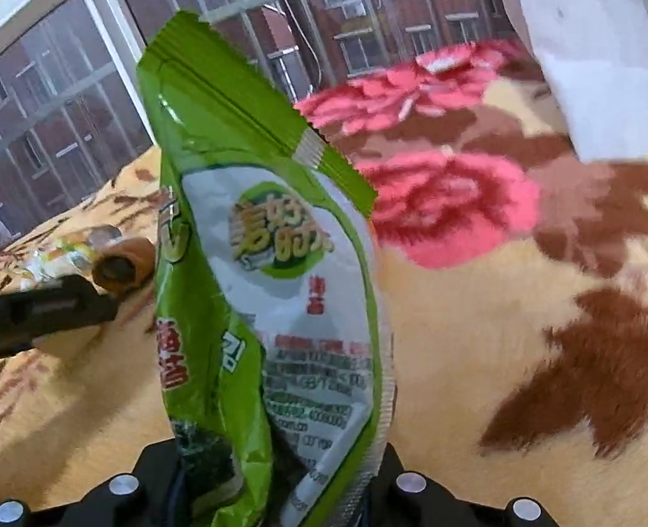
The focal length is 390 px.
Question: Depth to pixel (28, 170), please.
Answer: 74 centimeters

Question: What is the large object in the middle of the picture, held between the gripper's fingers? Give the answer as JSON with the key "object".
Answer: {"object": "green and white snack bag"}

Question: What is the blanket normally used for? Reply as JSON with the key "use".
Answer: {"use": "keeping warm, such as on a bed"}

Question: I'd like the distance from the camera to pixel (22, 174).
Answer: 75 centimeters

Question: Need depth of pixel (334, 425) from the camera.
Answer: 7 centimeters

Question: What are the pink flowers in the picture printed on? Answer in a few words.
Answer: A beige fuzzy blanket

Question: From where the camera stands, is the green seaweed snack bag at (266, 281) or pixel (439, 387) closer?
Answer: The green seaweed snack bag at (266, 281)

